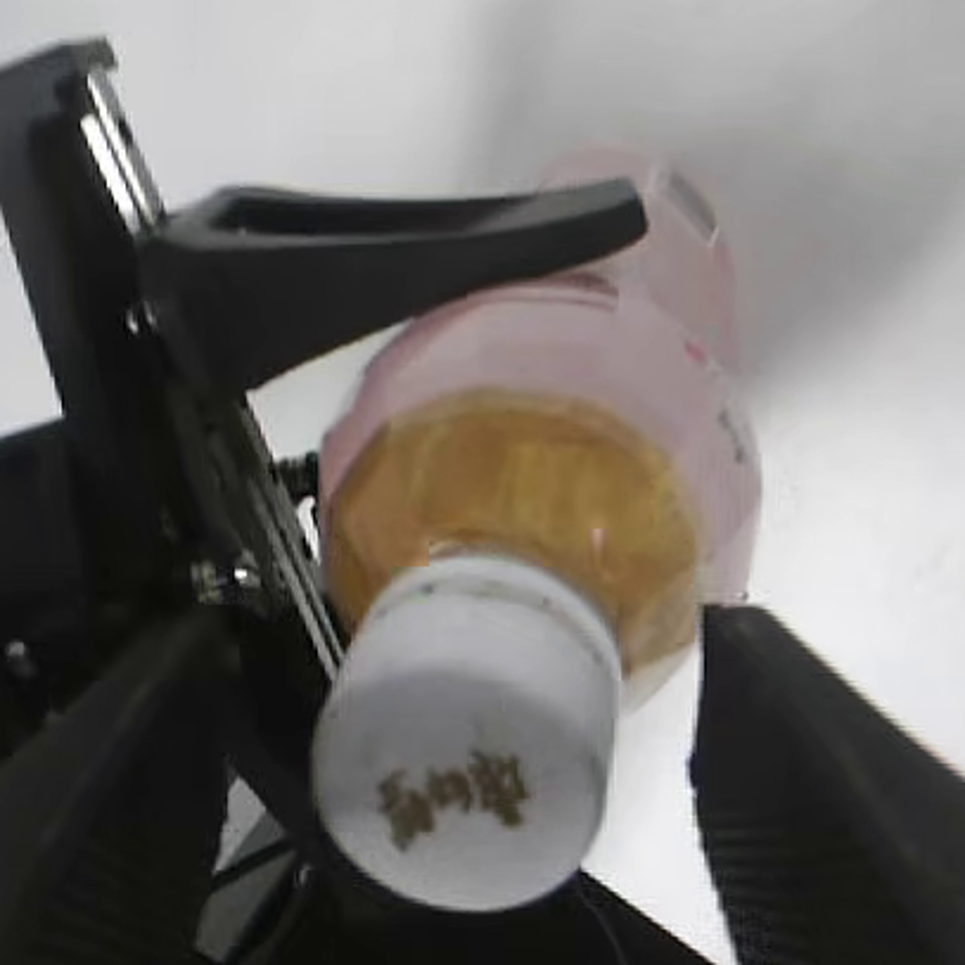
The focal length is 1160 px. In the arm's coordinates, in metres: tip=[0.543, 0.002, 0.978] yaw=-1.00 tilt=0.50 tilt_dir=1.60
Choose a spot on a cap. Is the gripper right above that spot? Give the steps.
Cap: pixel (463, 731)
Where the gripper would land: (461, 692)
Error right in the image: about 0.009 m
Error up in the image: about 0.004 m
Image right, in the arm's axes = (cos(yaw), sin(yaw)) = (cos(-1.00), sin(-1.00)) = (0.540, -0.841)
Image up, in the arm's axes = (-sin(yaw), cos(yaw)) = (0.841, 0.540)
Move = error right * image right + error up * image up = 0.009 * (0.540, -0.841) + 0.004 * (0.841, 0.540) = (0.008, -0.005) m
New position = tip + move = (0.543, 0.002) + (0.008, -0.005) = (0.551, -0.003) m
Distance to move = sqrt(0.008^2 + (-0.005)^2) = 0.009 m
Lined up (within 0.02 m)? 0.009 < 0.02, so yes
